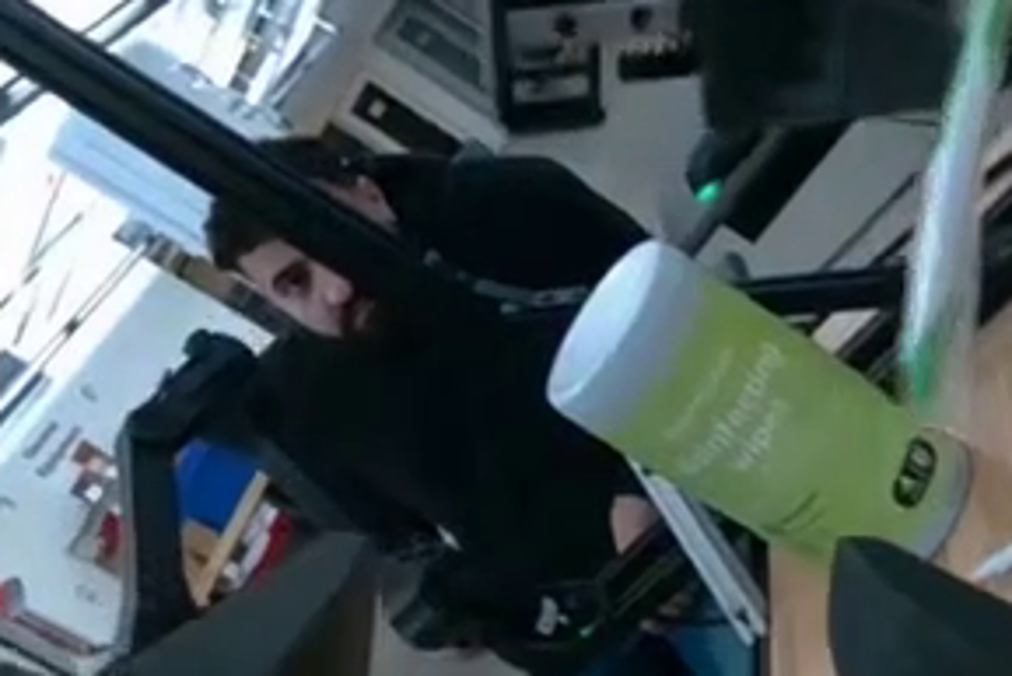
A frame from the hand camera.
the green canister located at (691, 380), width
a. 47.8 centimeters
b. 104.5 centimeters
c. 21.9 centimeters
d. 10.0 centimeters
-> d
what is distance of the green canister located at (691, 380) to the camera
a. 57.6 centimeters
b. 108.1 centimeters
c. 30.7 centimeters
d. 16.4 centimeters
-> a
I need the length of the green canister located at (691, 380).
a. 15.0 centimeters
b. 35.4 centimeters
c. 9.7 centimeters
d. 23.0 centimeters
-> d
